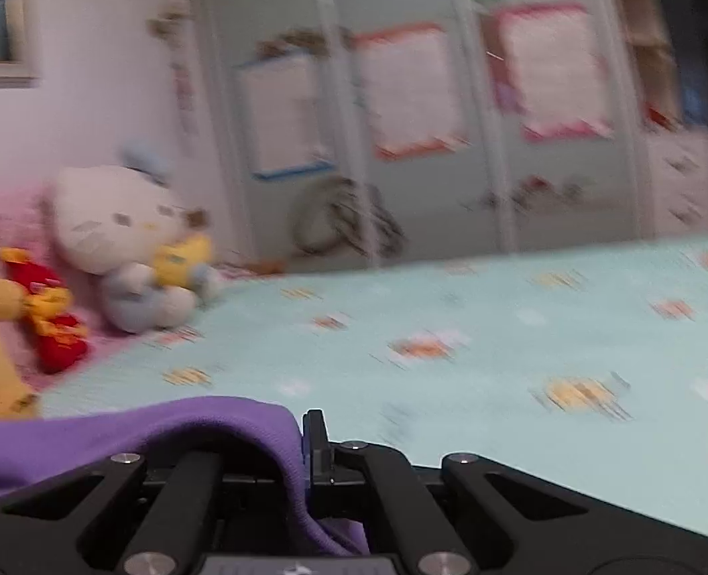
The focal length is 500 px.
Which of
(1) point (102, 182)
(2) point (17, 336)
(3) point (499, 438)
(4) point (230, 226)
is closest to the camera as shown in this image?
(3) point (499, 438)

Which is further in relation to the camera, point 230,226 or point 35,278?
point 230,226

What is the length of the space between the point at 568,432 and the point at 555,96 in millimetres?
1937

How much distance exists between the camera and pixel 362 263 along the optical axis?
253.2 centimetres

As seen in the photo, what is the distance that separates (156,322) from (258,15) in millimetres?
1805

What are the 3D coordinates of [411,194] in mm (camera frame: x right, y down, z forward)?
(280, -446, 2380)

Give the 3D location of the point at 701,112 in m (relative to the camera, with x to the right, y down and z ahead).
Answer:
(2.142, -1.056, 2.361)

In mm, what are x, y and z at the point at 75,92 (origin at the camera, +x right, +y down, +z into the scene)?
(-1024, -749, 1564)

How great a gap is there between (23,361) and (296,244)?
1675mm

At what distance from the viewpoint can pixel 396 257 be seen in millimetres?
2478

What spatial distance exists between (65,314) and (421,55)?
189.0cm

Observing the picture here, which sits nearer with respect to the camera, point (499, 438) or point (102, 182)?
point (499, 438)

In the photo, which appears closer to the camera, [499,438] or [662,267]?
[499,438]

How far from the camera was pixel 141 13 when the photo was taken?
1.930 m

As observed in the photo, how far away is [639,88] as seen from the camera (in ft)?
6.297

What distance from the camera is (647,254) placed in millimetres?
1179

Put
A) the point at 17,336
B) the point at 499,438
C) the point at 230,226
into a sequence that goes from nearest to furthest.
1. the point at 499,438
2. the point at 17,336
3. the point at 230,226

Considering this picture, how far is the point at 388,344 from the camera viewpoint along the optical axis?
954 millimetres

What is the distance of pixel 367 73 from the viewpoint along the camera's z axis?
226.6 cm

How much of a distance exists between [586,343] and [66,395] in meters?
1.025

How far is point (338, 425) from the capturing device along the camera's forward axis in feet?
2.252

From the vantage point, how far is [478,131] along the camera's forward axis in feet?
7.224

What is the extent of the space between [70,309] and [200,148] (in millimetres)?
1326
